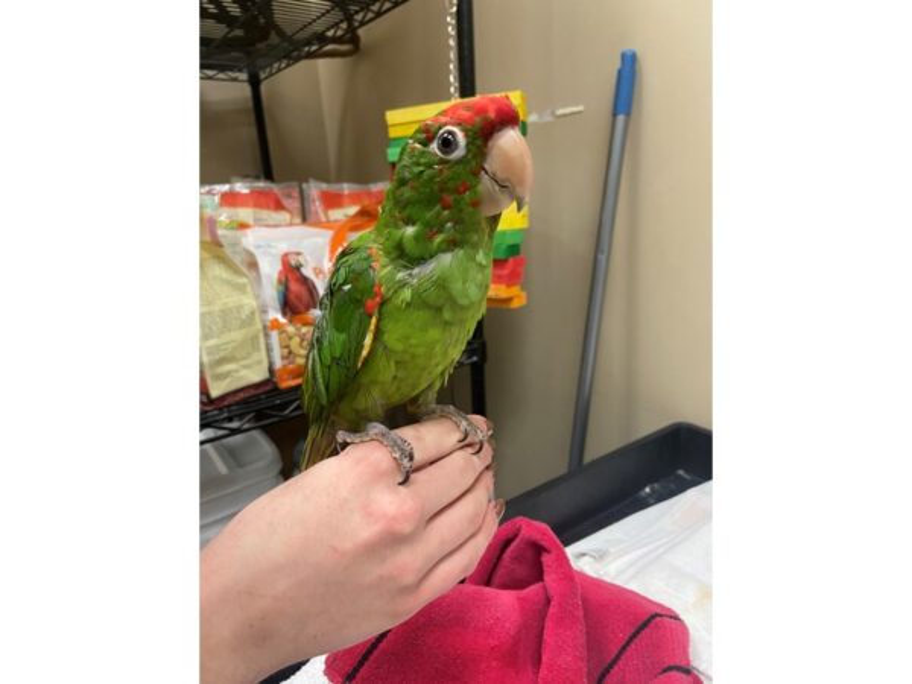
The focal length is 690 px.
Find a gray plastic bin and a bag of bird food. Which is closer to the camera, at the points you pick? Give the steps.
Gray plastic bin: at (234, 478), depth ≈ 98.1 cm
Bag of bird food: at (288, 291), depth ≈ 79.0 cm
Compare the depths: 79.0 < 98.1
Closer: bag of bird food
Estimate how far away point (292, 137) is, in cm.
130.0
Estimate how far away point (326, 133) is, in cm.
131.3
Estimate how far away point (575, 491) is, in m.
0.836
